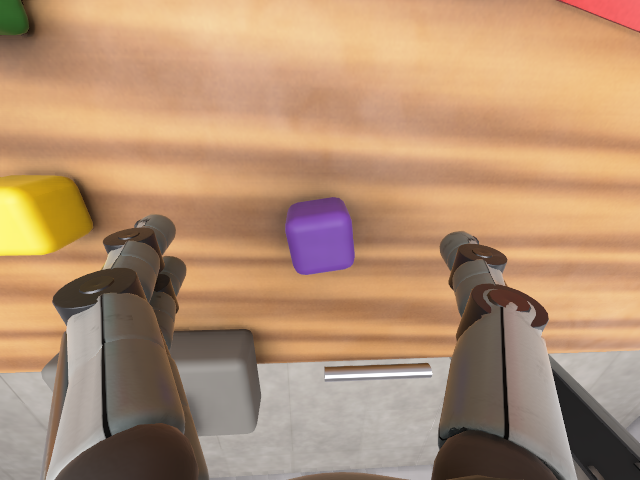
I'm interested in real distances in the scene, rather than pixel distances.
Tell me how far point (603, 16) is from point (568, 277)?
191 mm

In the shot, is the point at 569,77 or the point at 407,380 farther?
the point at 407,380

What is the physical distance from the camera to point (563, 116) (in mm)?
161

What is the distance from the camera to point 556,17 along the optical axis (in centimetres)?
13.8

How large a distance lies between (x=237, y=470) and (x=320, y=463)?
637mm

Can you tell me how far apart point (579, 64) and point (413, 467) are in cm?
276.3

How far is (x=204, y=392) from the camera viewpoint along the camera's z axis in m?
0.205

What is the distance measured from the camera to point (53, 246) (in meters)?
0.145

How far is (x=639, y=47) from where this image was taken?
0.146 m

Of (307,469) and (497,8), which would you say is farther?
(307,469)

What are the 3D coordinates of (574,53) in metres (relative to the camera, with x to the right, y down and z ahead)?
(0.150, -0.110, 0.146)

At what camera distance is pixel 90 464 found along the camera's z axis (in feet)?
0.106

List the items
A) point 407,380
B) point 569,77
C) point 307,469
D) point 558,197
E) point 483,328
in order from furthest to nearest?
point 307,469
point 407,380
point 558,197
point 569,77
point 483,328

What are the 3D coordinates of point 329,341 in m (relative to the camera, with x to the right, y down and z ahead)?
(0.009, 0.100, 0.243)

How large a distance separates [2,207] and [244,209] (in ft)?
0.395

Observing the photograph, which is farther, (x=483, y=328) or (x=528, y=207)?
(x=528, y=207)

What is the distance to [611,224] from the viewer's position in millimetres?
200

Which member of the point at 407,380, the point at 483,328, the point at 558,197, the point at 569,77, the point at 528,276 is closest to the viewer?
the point at 483,328

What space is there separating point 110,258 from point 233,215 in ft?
0.324

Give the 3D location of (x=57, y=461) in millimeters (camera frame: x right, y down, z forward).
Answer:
(-36, 31, 34)

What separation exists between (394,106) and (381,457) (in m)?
2.550

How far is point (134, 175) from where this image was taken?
163 mm

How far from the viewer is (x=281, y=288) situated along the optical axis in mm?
211
